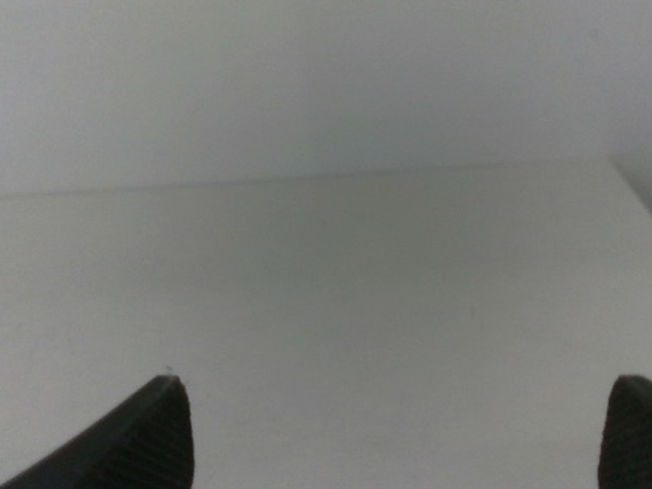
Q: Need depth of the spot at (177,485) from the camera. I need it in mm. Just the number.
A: 112
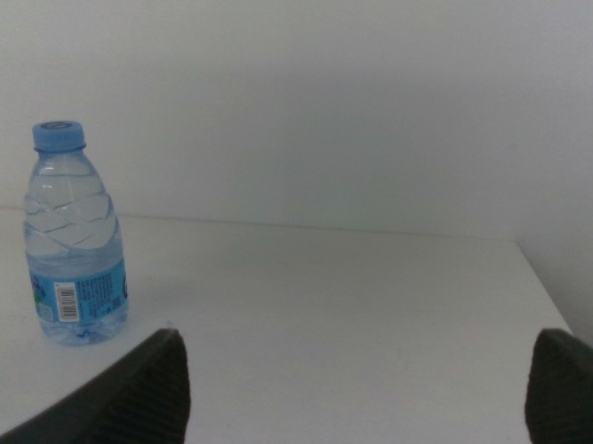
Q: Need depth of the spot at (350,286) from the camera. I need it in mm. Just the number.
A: 534
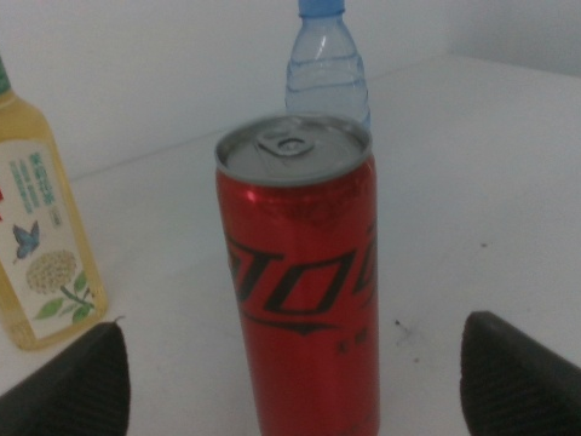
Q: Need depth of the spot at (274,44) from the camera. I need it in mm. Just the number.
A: 616
